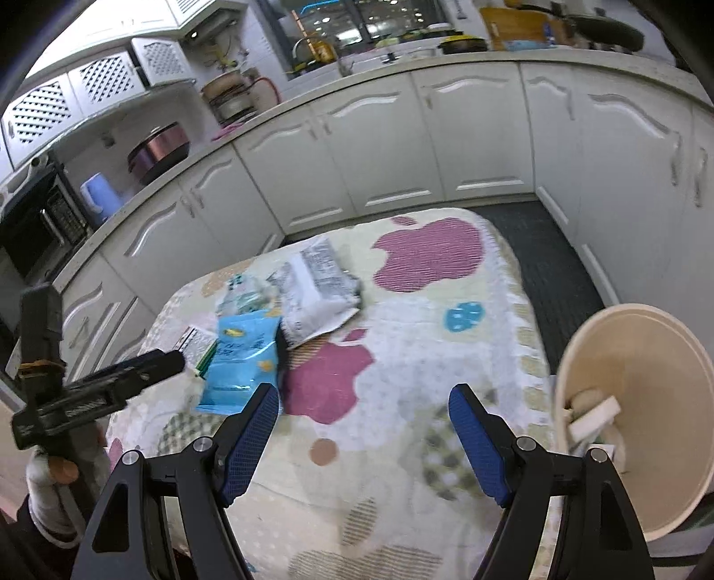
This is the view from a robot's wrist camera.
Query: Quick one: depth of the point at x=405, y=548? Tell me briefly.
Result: Roughly 11.7cm from the viewpoint.
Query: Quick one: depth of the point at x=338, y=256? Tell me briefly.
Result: Roughly 33.5cm from the viewpoint.
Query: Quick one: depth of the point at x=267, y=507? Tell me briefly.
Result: Roughly 15.9cm from the viewpoint.
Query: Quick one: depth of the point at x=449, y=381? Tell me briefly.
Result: Roughly 18.3cm from the viewpoint.
